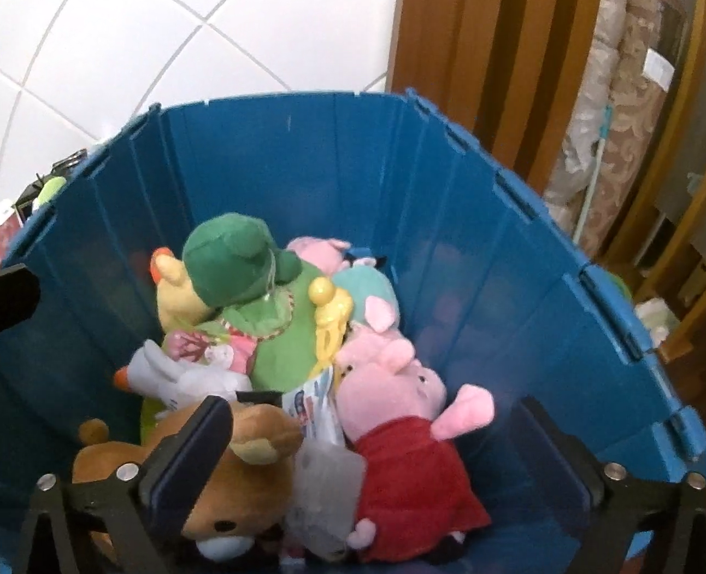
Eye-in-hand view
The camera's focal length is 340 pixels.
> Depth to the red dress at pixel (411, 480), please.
Around 20.8cm
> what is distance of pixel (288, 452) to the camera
Around 17.0cm
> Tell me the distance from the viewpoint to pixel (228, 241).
Around 33.4cm
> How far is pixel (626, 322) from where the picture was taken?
Around 13.1cm
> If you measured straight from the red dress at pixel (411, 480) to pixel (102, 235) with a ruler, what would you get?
Around 36.0cm
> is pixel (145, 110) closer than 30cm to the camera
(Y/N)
N
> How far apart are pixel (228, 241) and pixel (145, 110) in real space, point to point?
Around 65.9cm
